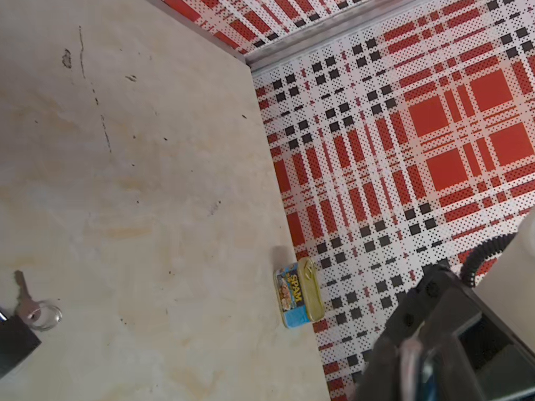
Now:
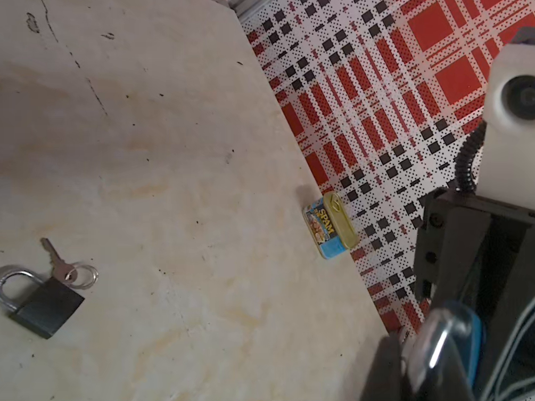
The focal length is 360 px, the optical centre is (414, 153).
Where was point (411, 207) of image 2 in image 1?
[382, 285]
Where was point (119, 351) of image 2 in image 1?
out of view
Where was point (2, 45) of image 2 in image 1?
[35, 76]
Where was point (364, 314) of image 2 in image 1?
[315, 396]
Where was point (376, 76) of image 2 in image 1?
[370, 151]
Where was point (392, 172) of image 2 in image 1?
[369, 246]
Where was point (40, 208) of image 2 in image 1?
[24, 239]
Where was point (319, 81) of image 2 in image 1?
[315, 145]
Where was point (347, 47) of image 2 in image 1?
[348, 119]
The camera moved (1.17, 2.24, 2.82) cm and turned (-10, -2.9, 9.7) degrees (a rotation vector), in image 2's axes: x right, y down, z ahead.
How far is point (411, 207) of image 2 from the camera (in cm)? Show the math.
Same point in image 1: (382, 285)
Lens distortion: small, but non-square pixels can throw off triangulation
Depth ≈ 74.5 cm
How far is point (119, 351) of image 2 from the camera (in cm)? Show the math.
Same point in image 1: out of view, so can't triangulate
Depth ≈ 29.8 cm
